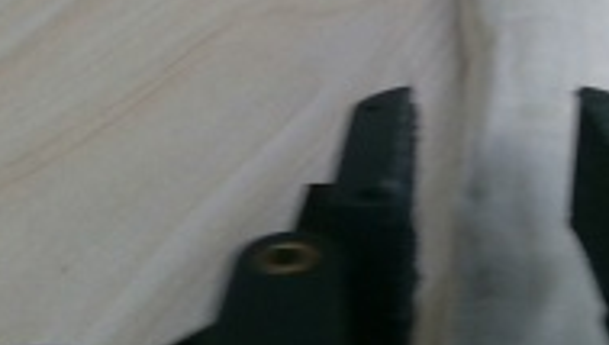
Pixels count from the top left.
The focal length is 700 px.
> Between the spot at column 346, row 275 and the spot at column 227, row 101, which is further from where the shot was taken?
the spot at column 227, row 101
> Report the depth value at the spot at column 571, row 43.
6.0 inches
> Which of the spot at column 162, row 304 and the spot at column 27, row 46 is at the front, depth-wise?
the spot at column 162, row 304
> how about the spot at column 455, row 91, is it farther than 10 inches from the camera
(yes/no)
no
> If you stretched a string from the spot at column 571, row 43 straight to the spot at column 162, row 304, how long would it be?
4.1 inches
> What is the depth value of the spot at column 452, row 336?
4.5 inches
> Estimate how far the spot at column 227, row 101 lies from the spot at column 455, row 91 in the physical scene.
2.0 inches
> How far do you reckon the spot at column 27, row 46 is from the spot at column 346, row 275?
4.8 inches
